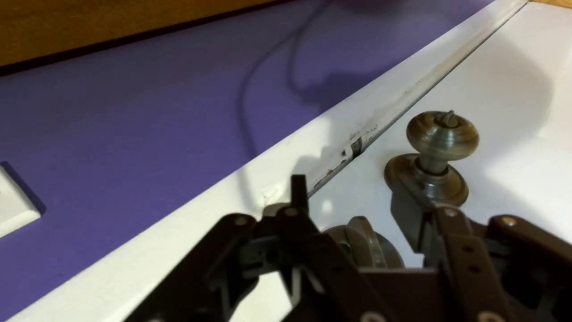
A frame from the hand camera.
From the camera's viewpoint, on which side of the white door near (x=523, y=179) is the top silver lock near (x=366, y=246) located: right or left?
[a] left
[b] right
a
Is this statement false or true: the top silver lock near (x=366, y=246) is not to the left of the white door near (x=523, y=179)?
[a] true
[b] false
b
Suppose both were swapped for identical balls at the same spots. Which ball would appear tinier, the white door near (x=523, y=179) or the top silver lock near (x=366, y=246)?
[a] the top silver lock
[b] the white door
b
Where would you grab the round door knob near (x=440, y=138), its right or left side, to pull it out toward the nearest side edge of the image?
[a] right
[b] left
a
